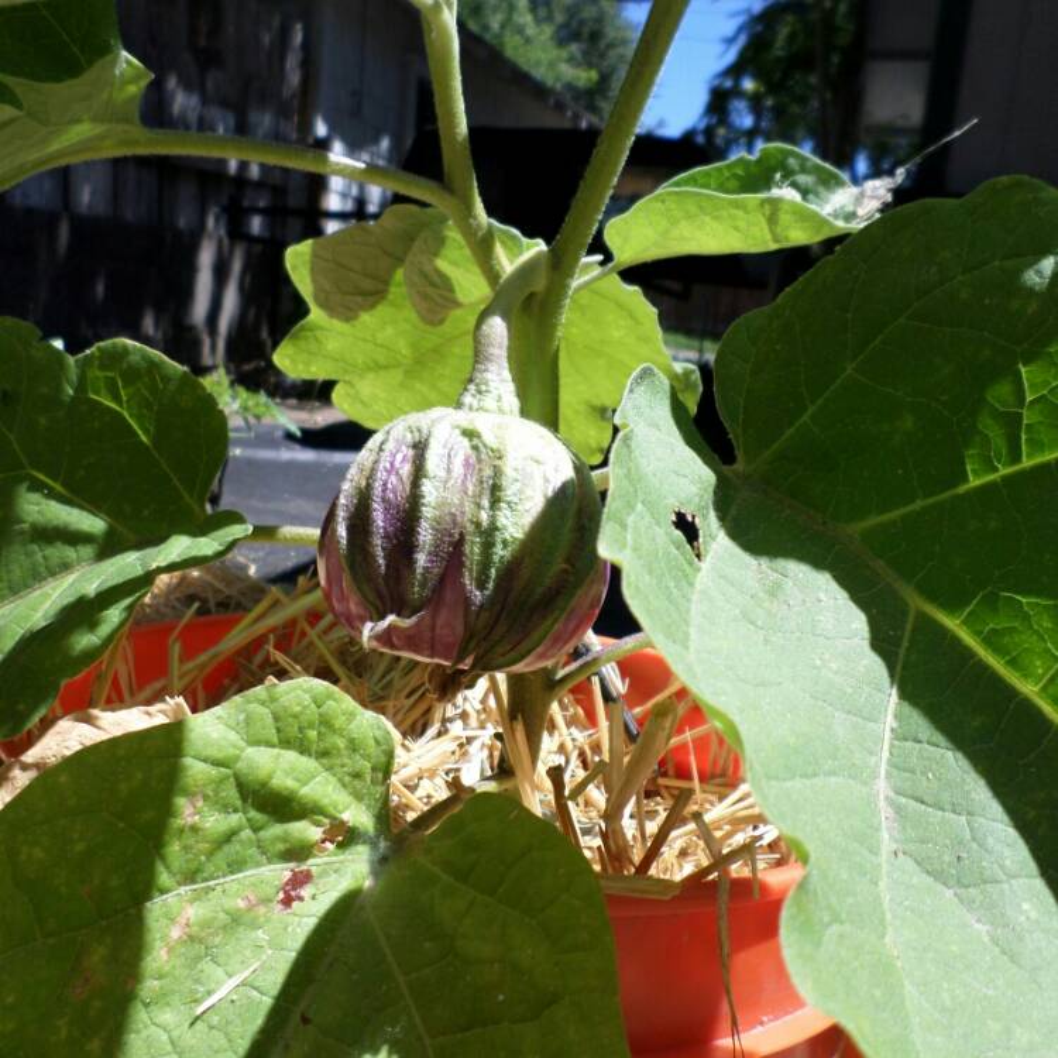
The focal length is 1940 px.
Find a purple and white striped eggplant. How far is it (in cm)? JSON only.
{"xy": [466, 543], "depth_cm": 40.5}
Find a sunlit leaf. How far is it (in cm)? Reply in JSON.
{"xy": [739, 209], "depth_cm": 47.3}
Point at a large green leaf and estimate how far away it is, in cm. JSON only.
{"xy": [430, 325], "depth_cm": 57.1}
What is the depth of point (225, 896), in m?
0.42
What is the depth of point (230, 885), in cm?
41.8
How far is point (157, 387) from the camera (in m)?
0.51
